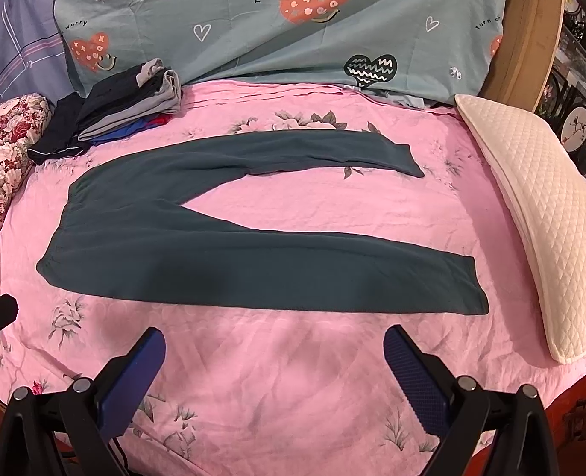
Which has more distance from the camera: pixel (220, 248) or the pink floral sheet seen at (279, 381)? pixel (220, 248)
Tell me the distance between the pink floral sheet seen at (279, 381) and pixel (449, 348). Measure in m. ~0.222 meters
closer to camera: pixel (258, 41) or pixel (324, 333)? pixel (324, 333)
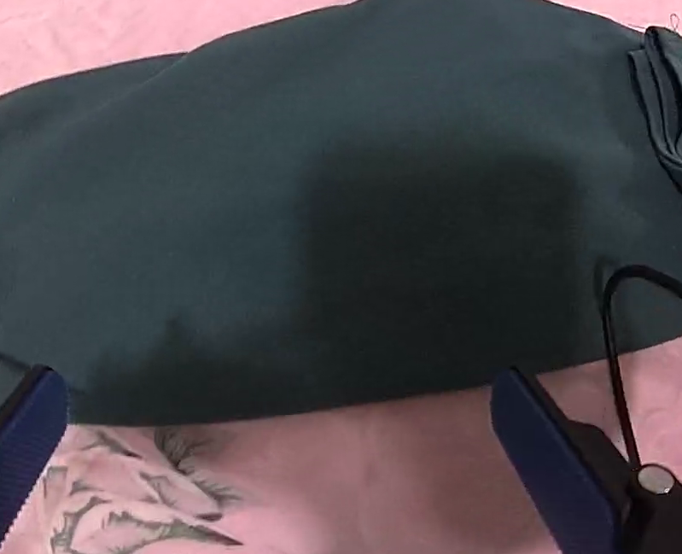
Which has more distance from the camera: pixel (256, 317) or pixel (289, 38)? pixel (289, 38)
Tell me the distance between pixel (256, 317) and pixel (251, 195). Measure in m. ~0.044 meters
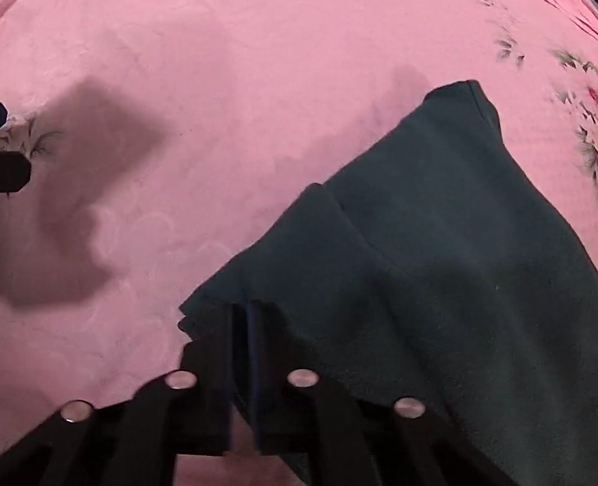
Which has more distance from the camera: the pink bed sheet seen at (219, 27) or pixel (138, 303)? the pink bed sheet seen at (219, 27)
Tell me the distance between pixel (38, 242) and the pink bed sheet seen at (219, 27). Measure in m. ~0.181 meters
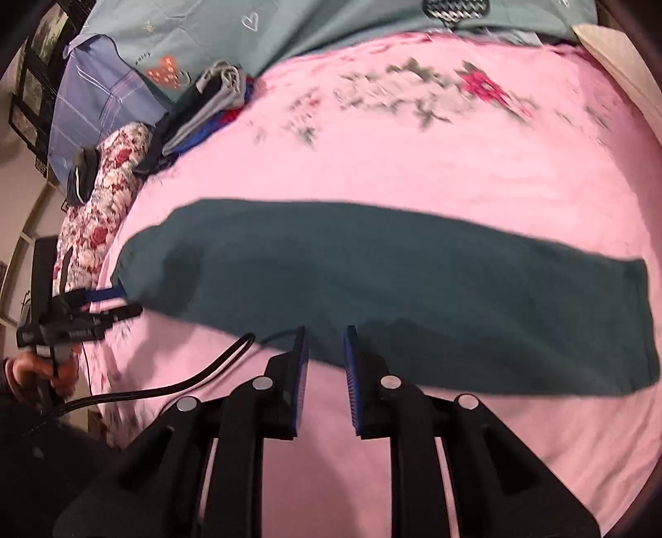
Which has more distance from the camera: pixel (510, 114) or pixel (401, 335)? pixel (510, 114)
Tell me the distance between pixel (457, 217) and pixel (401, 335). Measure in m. ~0.097 meters
